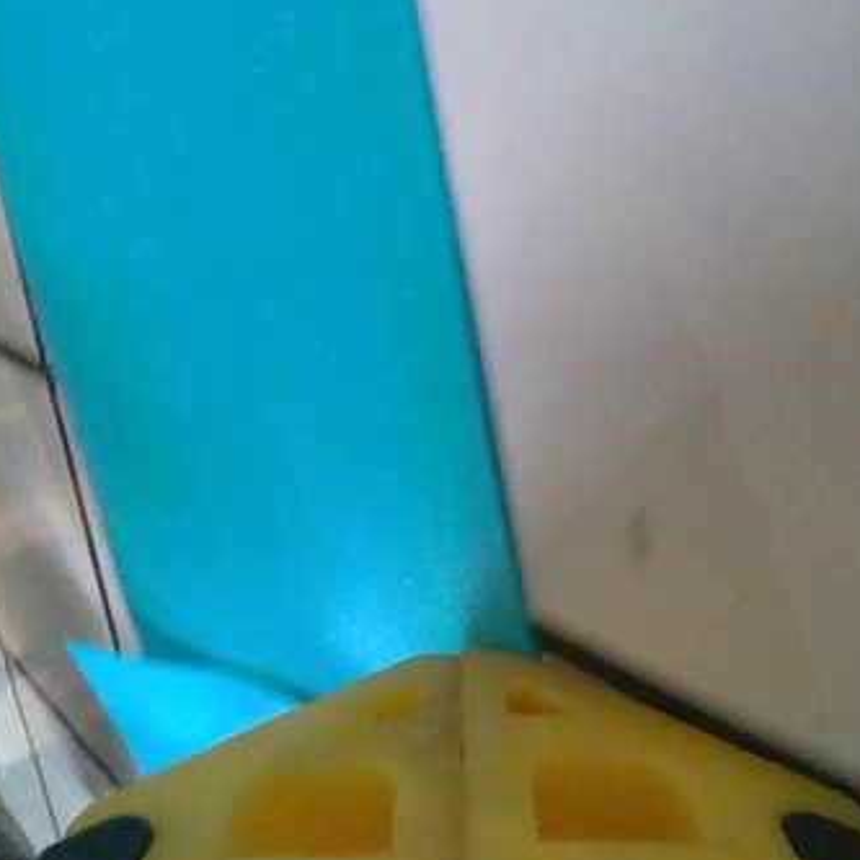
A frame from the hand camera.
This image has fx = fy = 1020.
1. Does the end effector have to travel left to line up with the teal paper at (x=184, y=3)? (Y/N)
Y
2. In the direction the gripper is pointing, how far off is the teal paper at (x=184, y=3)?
about 3.4 cm
